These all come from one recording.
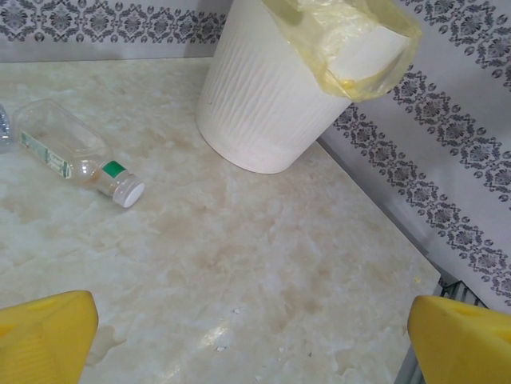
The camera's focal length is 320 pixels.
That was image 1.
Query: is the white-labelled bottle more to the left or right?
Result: Left.
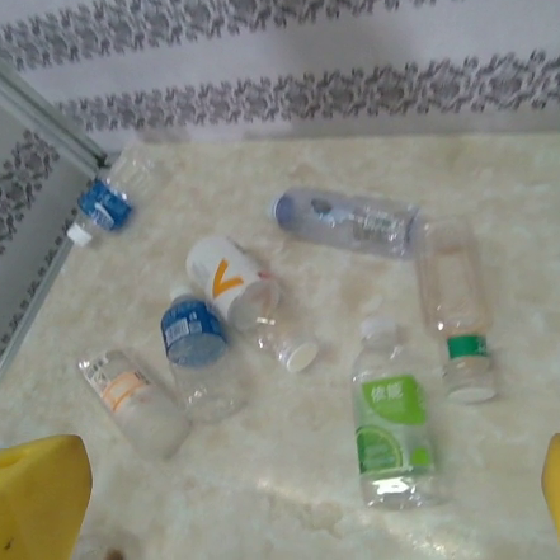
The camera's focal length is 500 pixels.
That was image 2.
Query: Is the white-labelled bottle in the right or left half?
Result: Right.
